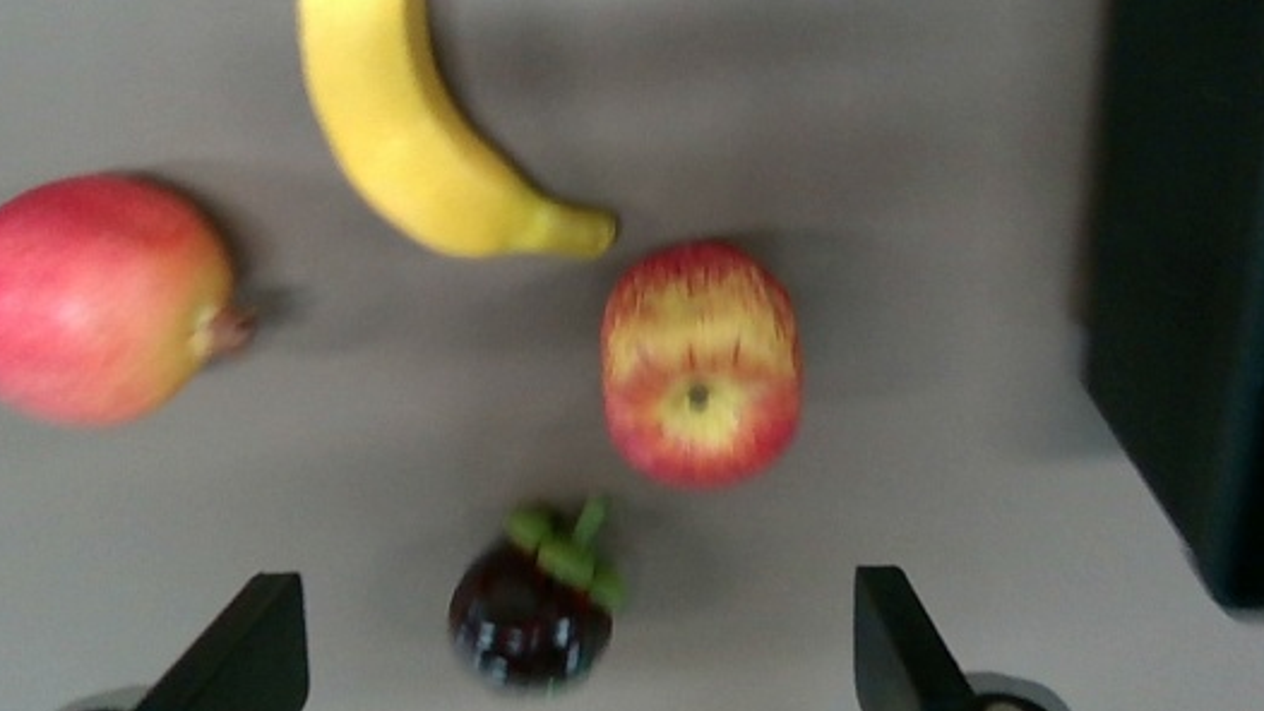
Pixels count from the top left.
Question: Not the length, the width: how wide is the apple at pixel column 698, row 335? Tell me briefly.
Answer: Probably around 0.061 metres.

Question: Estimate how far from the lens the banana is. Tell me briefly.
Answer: Close to 0.282 metres.

